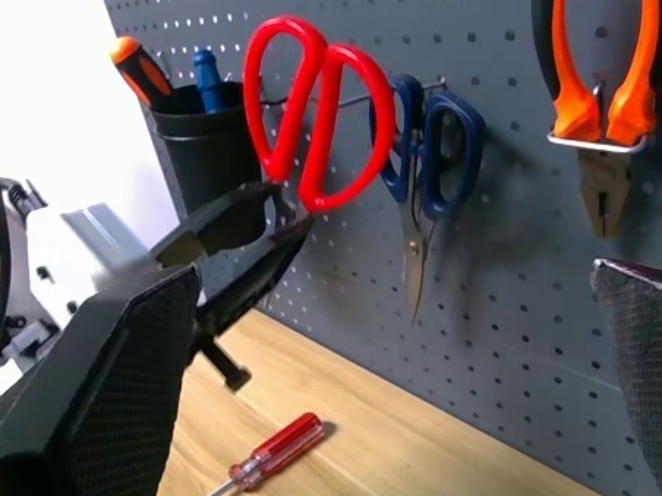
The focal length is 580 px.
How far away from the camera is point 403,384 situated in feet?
1.81

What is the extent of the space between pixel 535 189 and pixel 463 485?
0.23 meters

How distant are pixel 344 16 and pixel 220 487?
1.231ft

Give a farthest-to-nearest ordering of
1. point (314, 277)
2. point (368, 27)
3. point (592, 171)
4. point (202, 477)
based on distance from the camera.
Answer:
1. point (314, 277)
2. point (202, 477)
3. point (368, 27)
4. point (592, 171)

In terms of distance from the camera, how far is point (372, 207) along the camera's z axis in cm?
46.0

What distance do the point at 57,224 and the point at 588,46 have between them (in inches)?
9.77

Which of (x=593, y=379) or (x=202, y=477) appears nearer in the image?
(x=593, y=379)

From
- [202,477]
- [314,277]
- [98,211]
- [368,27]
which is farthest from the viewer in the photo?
[314,277]

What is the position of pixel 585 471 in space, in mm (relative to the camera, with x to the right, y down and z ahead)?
(189, 167, 421)

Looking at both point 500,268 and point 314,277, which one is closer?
point 500,268

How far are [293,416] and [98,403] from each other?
48.7 cm

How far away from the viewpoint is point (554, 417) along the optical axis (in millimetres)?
419

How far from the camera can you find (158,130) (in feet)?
1.44

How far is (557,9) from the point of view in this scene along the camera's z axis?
0.790 feet

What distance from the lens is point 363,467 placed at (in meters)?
0.46

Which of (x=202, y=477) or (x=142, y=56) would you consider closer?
(x=142, y=56)

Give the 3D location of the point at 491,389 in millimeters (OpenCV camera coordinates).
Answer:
(127, 113, 452)

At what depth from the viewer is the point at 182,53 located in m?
0.56

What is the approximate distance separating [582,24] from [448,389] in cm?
32.2

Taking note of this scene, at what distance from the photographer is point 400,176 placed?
0.36m

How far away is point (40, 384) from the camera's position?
0.214ft

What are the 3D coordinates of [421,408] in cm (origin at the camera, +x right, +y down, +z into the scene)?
(7.9, 14.3, 50.6)

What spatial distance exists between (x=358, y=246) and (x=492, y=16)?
0.799ft
